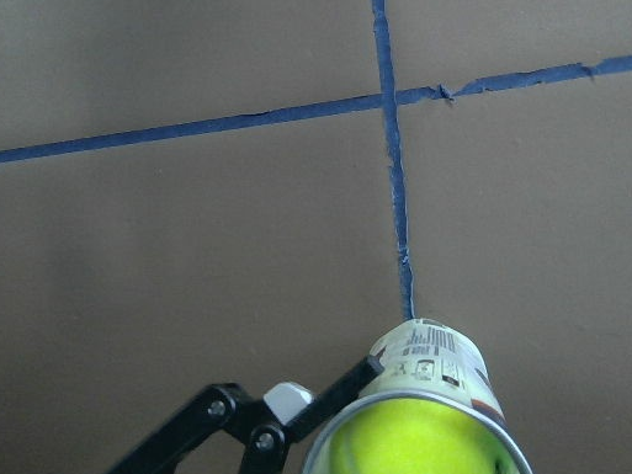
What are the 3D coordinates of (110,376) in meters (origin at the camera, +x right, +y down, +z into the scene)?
(-0.160, 0.108, 0.444)

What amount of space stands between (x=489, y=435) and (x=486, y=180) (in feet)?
0.768

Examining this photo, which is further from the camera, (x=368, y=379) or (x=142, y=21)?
(x=142, y=21)

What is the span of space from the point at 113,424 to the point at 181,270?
132mm

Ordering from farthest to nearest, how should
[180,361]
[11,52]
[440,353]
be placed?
[11,52], [180,361], [440,353]

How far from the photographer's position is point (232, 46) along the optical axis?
424 mm

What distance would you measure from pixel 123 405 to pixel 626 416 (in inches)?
13.83

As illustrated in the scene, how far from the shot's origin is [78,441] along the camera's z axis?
0.450m

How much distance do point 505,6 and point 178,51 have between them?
0.241m

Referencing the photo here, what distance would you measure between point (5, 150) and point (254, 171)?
0.220 m

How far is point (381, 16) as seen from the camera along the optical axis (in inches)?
15.75

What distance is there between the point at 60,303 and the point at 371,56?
309 mm

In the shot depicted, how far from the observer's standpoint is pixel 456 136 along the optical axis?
389 mm

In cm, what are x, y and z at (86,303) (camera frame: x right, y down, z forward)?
(-18.1, 5.3, 44.9)

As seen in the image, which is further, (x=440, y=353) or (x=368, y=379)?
(x=440, y=353)

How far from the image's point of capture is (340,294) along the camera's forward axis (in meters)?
0.405

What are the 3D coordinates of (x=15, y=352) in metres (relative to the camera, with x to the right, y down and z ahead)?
(-0.245, 0.095, 0.463)

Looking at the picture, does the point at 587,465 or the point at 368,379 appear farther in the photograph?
the point at 587,465

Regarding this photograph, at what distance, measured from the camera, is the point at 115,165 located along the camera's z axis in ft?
1.459

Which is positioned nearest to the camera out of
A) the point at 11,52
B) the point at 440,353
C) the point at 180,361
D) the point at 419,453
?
the point at 419,453

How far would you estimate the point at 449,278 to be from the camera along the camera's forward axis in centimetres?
38.9

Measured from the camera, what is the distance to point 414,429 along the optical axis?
0.181 m

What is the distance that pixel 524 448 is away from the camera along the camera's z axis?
37.9 cm
